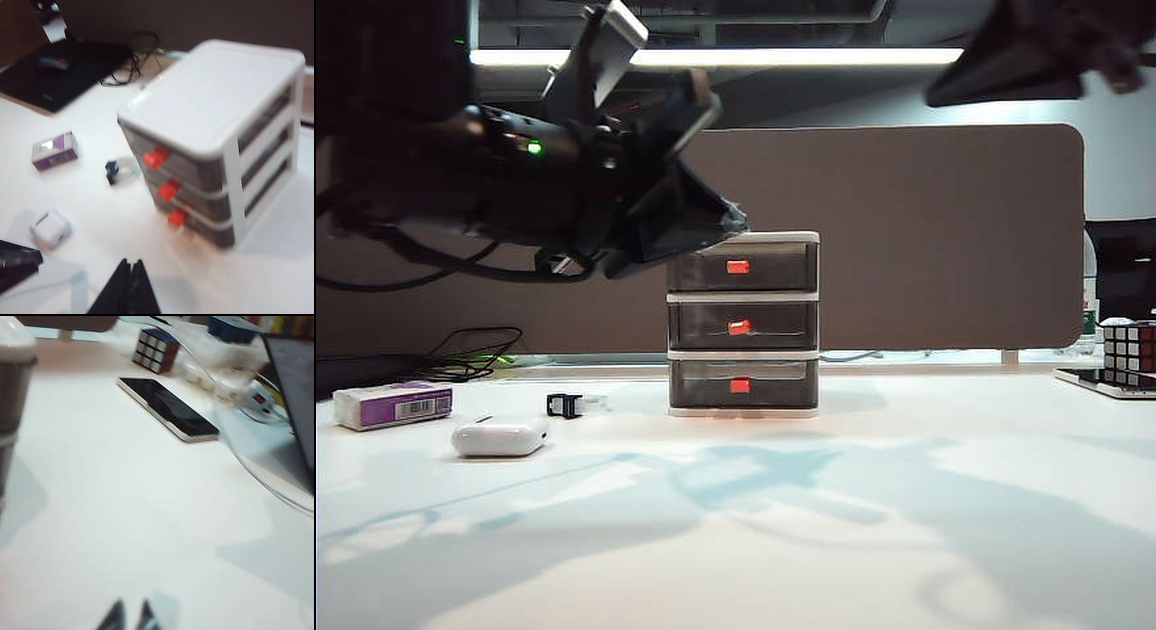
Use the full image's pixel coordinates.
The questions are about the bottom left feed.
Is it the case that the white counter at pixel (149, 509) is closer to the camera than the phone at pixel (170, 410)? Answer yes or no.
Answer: yes
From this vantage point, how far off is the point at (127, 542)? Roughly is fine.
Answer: 0.35 m
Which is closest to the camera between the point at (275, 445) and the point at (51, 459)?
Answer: the point at (51, 459)
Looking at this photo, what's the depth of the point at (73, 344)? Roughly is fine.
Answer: 0.70 m
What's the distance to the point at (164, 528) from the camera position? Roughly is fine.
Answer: 0.38 m
